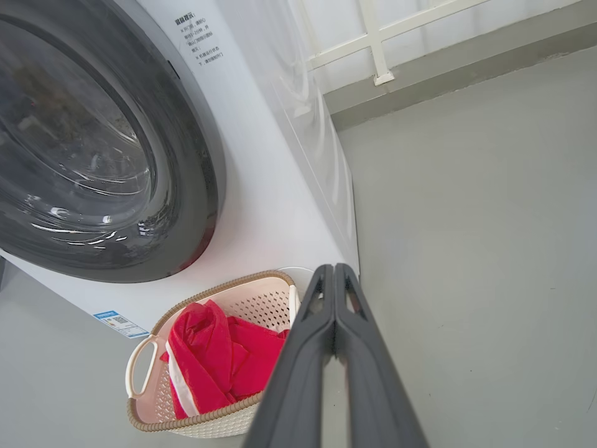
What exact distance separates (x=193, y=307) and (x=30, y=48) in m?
0.40

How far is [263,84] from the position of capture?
388 mm

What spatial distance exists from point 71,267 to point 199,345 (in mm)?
267

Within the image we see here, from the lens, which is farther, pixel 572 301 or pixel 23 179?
pixel 23 179

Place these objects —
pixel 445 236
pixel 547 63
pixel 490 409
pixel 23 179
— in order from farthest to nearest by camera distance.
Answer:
pixel 547 63 > pixel 445 236 > pixel 23 179 > pixel 490 409

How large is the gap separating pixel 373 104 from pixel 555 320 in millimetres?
967

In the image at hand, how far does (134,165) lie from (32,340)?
102.9 cm

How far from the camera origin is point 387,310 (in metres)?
0.57

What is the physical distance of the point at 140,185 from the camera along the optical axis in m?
0.51

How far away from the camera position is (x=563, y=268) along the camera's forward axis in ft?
1.57

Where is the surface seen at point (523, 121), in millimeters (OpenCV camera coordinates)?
(621, -285, 812)

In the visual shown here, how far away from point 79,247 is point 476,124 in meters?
1.03

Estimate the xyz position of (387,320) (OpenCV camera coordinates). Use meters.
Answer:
(0.167, 0.182, 0.552)

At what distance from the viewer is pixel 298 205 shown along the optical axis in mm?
470

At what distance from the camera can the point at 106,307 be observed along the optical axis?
701mm

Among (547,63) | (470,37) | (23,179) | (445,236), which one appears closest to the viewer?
(23,179)

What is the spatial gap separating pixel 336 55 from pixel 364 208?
734 mm

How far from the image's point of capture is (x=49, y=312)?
1.17 m

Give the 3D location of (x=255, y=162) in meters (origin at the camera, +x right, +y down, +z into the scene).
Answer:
(-0.058, -0.082, 0.430)

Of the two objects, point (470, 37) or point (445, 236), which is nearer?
point (445, 236)

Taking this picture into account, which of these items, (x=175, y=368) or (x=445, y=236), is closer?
(x=175, y=368)

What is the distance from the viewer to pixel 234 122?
1.302ft

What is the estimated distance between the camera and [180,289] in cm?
62.7
